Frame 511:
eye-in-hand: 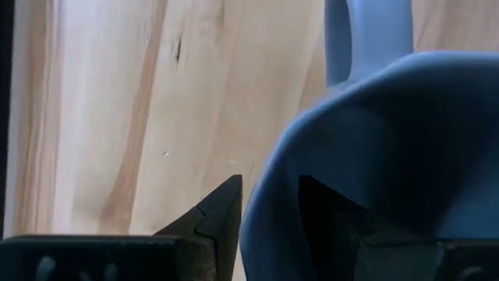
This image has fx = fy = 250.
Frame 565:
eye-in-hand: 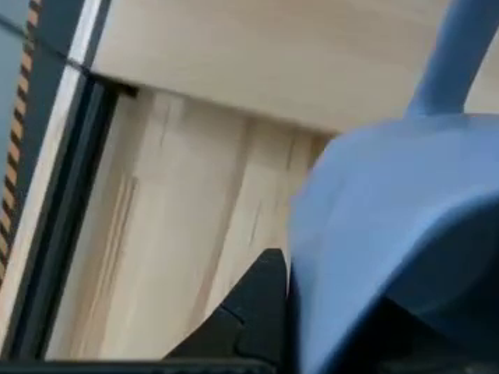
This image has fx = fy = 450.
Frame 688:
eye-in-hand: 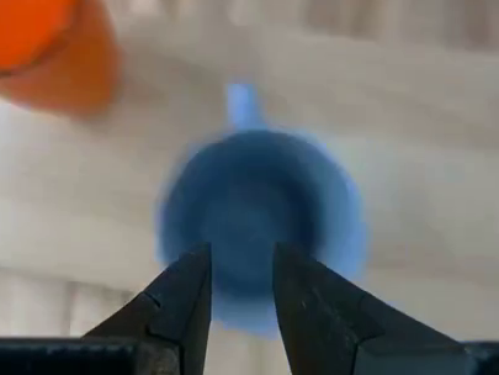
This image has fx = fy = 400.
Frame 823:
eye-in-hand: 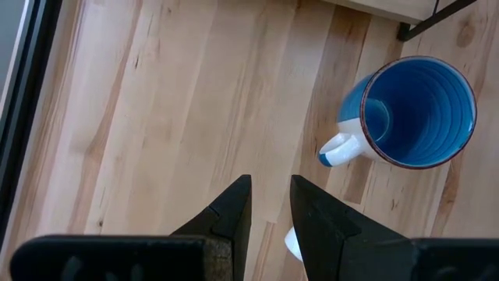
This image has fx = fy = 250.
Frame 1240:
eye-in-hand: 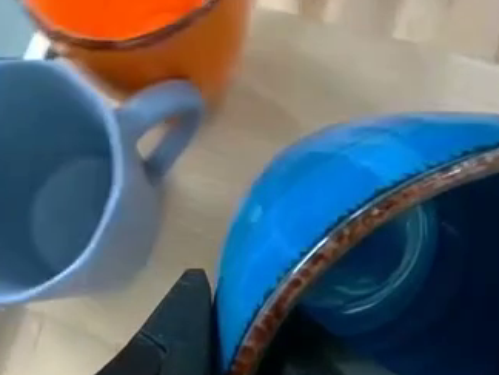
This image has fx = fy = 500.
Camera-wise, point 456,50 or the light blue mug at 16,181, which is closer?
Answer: The light blue mug at 16,181.
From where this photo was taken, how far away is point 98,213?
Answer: About 25.3 centimeters.
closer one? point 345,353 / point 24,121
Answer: Point 345,353.
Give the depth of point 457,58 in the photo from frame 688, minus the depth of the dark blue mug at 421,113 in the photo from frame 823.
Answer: 4.8 centimeters.
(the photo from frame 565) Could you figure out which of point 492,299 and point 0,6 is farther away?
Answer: Point 0,6.
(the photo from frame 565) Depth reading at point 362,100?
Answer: About 22.9 centimeters.
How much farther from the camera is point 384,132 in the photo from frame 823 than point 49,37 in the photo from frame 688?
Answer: 10.5 centimeters.
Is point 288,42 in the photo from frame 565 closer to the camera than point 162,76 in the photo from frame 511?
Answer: No.
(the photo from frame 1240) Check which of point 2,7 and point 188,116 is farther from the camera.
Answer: Point 2,7.
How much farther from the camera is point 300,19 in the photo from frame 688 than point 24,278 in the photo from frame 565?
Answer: 4.4 centimeters.
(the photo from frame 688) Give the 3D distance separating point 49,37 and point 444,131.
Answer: About 24.5 centimeters.
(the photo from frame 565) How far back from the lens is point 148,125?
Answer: About 29.8 centimeters.
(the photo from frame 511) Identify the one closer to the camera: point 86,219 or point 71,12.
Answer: Point 71,12.
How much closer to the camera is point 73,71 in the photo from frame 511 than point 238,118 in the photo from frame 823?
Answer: 14.0 centimeters.
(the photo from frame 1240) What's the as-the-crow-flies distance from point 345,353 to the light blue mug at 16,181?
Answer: About 20.6 centimeters.
